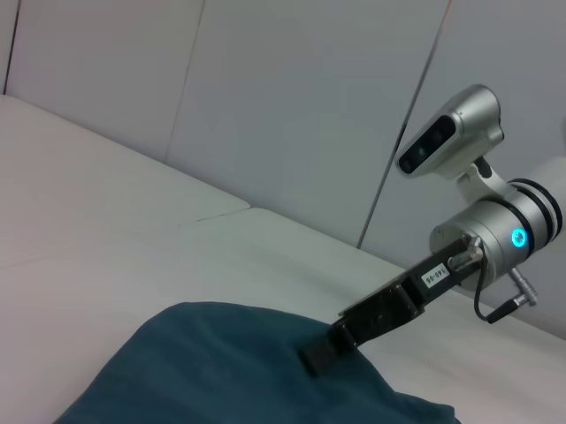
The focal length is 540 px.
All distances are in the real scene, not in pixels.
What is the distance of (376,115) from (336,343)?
1.590 feet

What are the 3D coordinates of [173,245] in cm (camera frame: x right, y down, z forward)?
(-11.9, 3.4, 62.1)

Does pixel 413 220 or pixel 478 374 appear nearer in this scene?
pixel 478 374

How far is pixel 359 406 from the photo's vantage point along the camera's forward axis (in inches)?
15.74

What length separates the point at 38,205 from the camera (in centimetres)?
60.5

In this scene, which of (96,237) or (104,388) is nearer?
(104,388)

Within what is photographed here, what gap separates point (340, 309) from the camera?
596 millimetres

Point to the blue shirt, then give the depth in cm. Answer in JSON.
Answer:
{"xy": [221, 370], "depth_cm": 37.8}

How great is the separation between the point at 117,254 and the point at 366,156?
1.428 ft

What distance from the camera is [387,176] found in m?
0.827

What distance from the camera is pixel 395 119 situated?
810 mm

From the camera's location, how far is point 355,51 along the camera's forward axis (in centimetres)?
81.8

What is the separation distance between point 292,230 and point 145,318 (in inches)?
15.72

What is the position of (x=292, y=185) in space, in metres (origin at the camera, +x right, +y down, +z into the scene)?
(0.025, -0.049, 0.888)

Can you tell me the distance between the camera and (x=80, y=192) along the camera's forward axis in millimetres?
690

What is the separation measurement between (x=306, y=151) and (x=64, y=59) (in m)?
0.507

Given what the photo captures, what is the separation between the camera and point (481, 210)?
0.454 meters

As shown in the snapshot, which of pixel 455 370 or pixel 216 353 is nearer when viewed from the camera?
pixel 216 353
